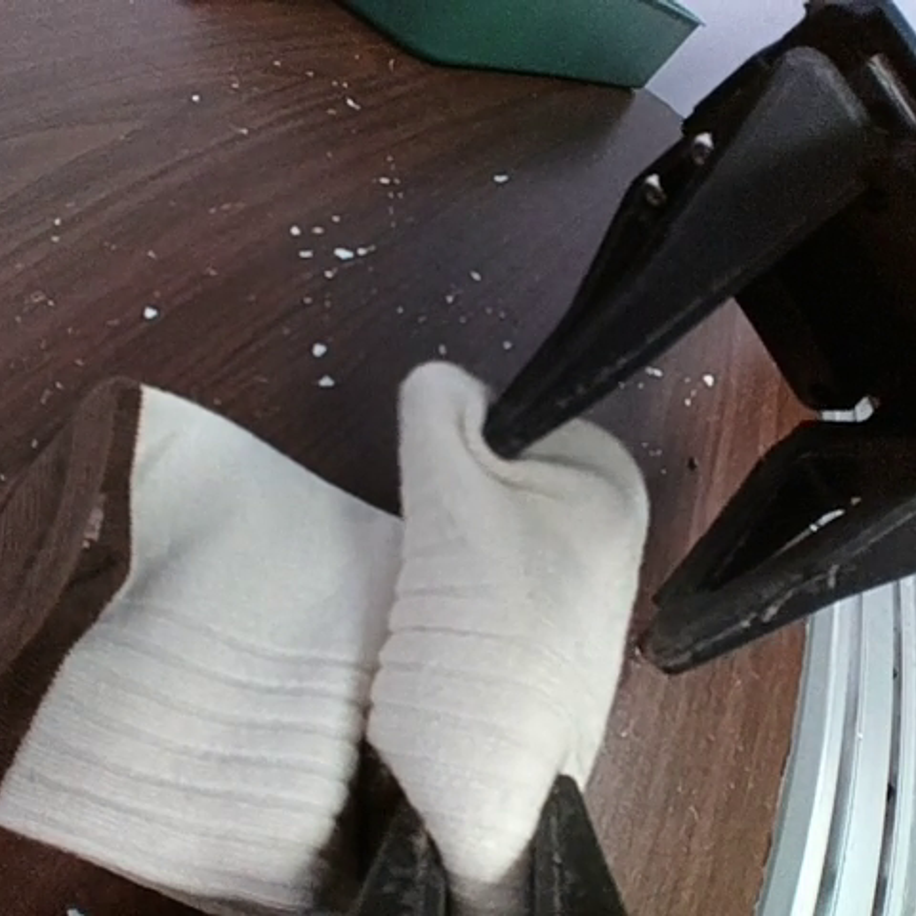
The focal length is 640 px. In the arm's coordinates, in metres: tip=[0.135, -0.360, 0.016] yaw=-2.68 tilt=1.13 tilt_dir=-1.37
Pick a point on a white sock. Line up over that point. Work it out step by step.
White sock: pixel (500, 657)
Going straight down, the gripper lands at: (488, 803)
Error right in the picture ~ -0.009 m
Error up in the picture ~ 0.018 m
Picture right, in the arm's axes = (cos(yaw), sin(yaw)) = (cos(-2.68), sin(-2.68)) = (-0.895, -0.445)
Picture up, in the arm's axes = (-sin(yaw), cos(yaw)) = (0.445, -0.895)
Move = error right * picture right + error up * picture up = -0.009 * (-0.895, -0.445) + 0.018 * (0.445, -0.895) = (0.016, -0.012) m
Goal = tip + move = (0.135, -0.360) + (0.016, -0.012) = (0.151, -0.372) m
Length of the move = sqrt(0.016**2 + (-0.012)**2) = 0.02000 m
Lined up already (within 0.02 m)? 0.02000 >= 0.02, so no
